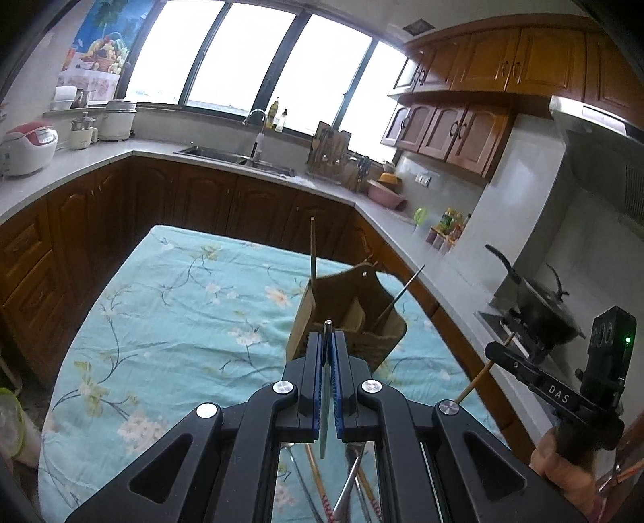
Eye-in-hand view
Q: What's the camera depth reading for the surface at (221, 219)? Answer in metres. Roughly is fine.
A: around 1.4 m
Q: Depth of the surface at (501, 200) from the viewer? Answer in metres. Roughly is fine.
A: around 0.9 m
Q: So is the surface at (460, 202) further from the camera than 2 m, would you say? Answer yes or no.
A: no
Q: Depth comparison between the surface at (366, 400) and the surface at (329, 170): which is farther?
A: the surface at (329, 170)
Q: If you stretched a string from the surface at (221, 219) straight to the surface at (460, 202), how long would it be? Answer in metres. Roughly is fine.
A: around 1.5 m
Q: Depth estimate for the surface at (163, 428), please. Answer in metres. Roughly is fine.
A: around 0.2 m
